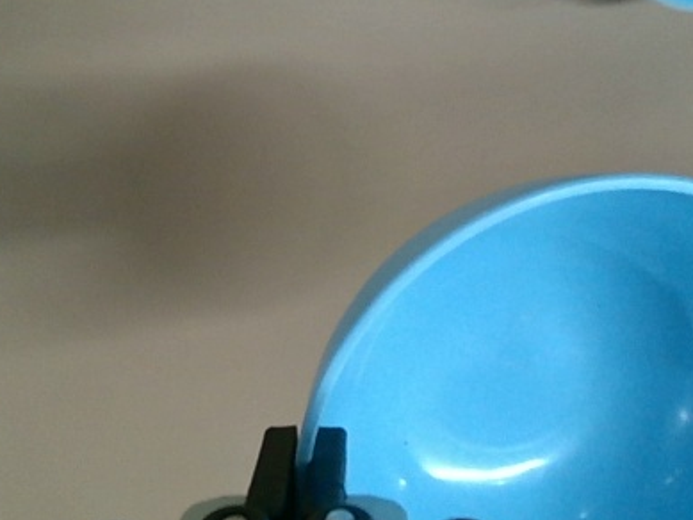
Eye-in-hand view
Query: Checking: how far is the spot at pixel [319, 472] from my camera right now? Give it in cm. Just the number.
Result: 14.2
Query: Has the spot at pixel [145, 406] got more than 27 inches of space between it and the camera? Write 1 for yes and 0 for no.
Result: 0
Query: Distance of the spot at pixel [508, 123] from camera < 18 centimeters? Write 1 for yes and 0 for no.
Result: 0
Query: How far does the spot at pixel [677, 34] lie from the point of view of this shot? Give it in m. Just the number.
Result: 0.417
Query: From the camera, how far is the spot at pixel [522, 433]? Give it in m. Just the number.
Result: 0.200
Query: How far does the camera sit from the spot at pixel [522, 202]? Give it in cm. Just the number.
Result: 13.5
